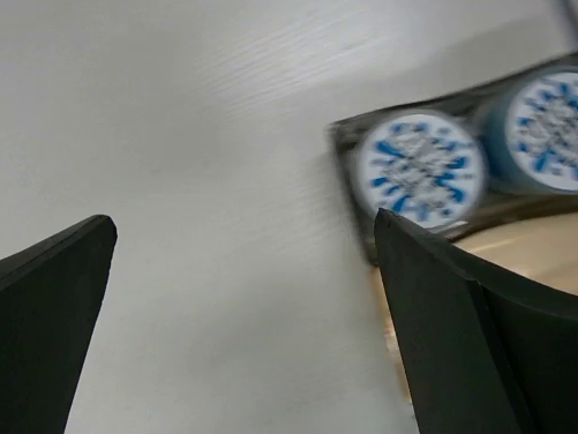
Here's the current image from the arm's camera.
Query: Tell me the distance from the viewpoint to the blue-and-white roll at (555,131).
[A] 0.108 m
[B] 0.217 m
Result: B
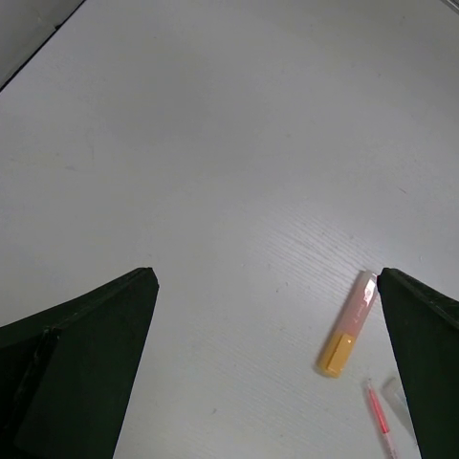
Query: Tell me the distance from the viewpoint to the red-pink pen.
[A] 0.387 m
[B] 0.186 m
Result: A
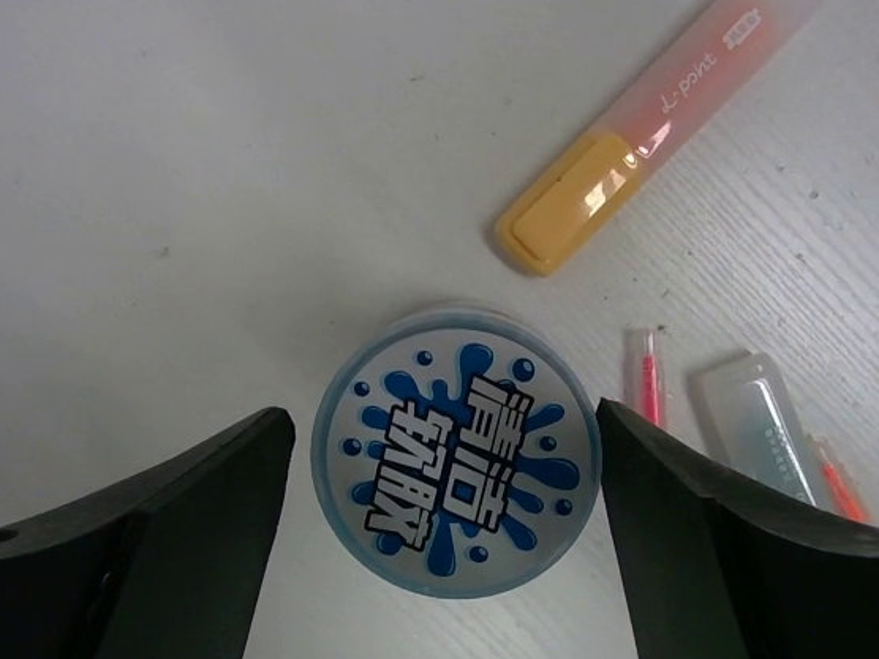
Query: Tell me the distance from the viewpoint to the yellow-orange marker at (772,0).
[A] 0.322 m
[B] 0.104 m
[C] 0.183 m
[D] 0.565 m
Result: C
